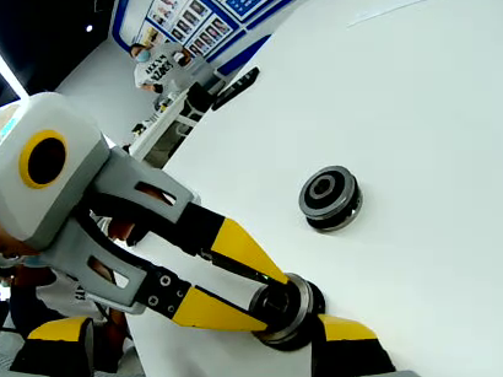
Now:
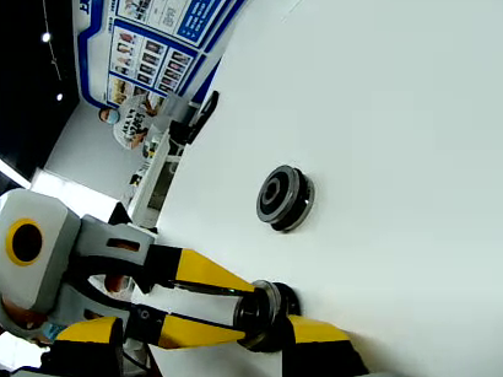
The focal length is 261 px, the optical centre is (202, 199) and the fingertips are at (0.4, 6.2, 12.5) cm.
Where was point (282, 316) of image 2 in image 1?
[314, 315]
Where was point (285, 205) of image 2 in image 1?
[336, 206]
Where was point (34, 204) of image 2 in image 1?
[67, 117]
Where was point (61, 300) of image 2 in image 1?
[63, 238]
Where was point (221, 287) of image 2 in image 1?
[256, 271]
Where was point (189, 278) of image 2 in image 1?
[225, 251]
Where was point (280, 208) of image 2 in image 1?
[330, 207]
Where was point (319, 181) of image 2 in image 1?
[369, 193]
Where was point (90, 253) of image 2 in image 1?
[112, 192]
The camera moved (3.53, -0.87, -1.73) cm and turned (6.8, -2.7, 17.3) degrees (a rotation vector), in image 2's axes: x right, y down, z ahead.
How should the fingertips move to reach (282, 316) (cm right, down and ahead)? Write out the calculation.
Same point in image 1: (314, 315)
Lens distortion: too large to triangulate
Estimated depth ≈ 12.2 cm
Right of the camera ≈ 4.2 cm
Down from the camera ≈ 6.1 cm
Offset = (right, down, depth) − fingertips = (4.2, 6.1, 12.2) − (0.4, 6.2, 12.5) = (3.8, -0.1, -0.3) cm
Between the fingers? maybe
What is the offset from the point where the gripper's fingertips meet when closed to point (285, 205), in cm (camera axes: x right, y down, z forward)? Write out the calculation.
Same point in image 1: (336, 206)
Lens distortion: too large to triangulate
Estimated depth ≈ 15.3 cm
Right of the camera = (x − centre x) × depth ÷ focal length = (285 − 202) × 15.3 ÷ 261 = 4.9 cm
Down from the camera = (y − centre y) × depth ÷ focal length = (205 − 199) × 15.3 ÷ 261 = 0.4 cm
Offset = (right, down, depth) − fingertips = (4.9, 0.4, 15.3) − (0.4, 6.2, 12.5) = (4.5, -5.8, 2.8) cm
Between the fingers? no
